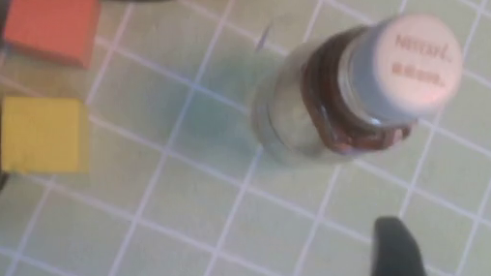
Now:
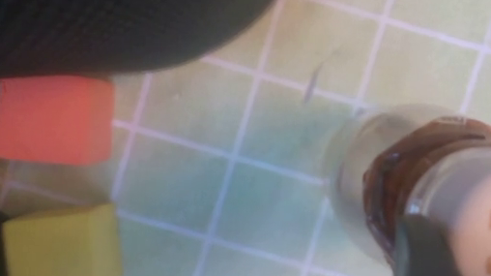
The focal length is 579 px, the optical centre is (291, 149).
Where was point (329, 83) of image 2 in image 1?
[277, 38]
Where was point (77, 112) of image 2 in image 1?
[79, 17]
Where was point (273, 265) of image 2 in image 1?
[218, 178]
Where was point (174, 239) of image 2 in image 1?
[136, 147]
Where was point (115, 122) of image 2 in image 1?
[97, 39]
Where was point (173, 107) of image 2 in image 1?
[148, 38]
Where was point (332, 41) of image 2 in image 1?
[283, 6]
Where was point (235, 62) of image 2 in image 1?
[204, 9]
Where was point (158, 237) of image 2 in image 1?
[123, 144]
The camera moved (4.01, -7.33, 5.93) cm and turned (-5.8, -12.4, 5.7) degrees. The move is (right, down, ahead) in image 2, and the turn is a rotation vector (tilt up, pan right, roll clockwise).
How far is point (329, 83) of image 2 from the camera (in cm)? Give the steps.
Same point in image 1: (277, 38)
Lens distortion: small
With the camera's turn undone = (277, 38) rotated by (5.8, 12.4, -5.7) degrees = (390, -31)
Disparity in y = -31 - 83 = -114 px
Pixels from centre = -31 - 149 = -180 px
Depth = (focal length * move down - pixels from centre * move ahead) / disparity = (579 * (-7.33) - (-180) * 5.93) / (-114) = (-4244.07 - (-1067.4)) / (-114) = -3176.67 / (-114) = 27.9 cm
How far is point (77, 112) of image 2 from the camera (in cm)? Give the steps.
Same point in image 1: (79, 17)
Lens distortion: small
With the camera's turn undone = (79, 17) rotated by (5.8, 12.4, -5.7) degrees = (195, -22)
Disparity in y = -22 - 112 = -134 px
Pixels from centre = -22 - 149 = -171 px
Depth = (focal length * move down - pixels from centre * move ahead) / disparity = (579 * (-7.33) - (-171) * 5.93) / (-134) = (-4244.07 - (-1014.03)) / (-134) = -3230.04 / (-134) = 24.1 cm
